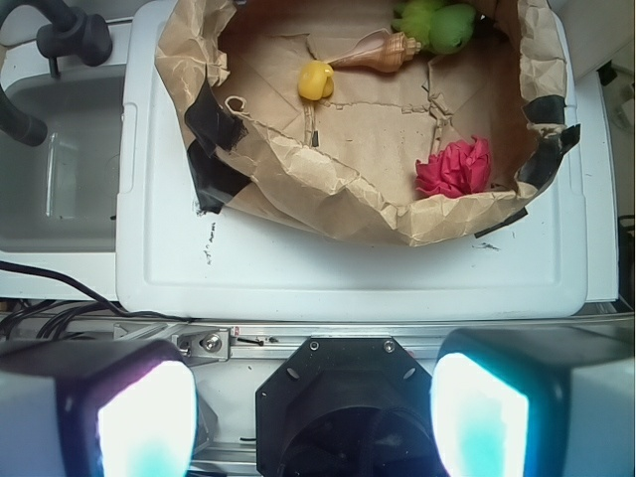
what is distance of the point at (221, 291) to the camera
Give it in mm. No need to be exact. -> Roughly 273 mm.
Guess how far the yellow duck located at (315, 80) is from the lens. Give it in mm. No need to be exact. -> Approximately 265 mm.
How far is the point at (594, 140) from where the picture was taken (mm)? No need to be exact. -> 274 mm or so.
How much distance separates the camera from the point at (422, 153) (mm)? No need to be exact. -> I'd say 281 mm.
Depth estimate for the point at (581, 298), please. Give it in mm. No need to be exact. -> I'd say 264 mm.
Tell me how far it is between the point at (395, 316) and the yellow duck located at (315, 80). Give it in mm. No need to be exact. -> It comes to 203 mm.
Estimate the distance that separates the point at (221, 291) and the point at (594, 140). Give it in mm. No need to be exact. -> Around 361 mm, point to point.
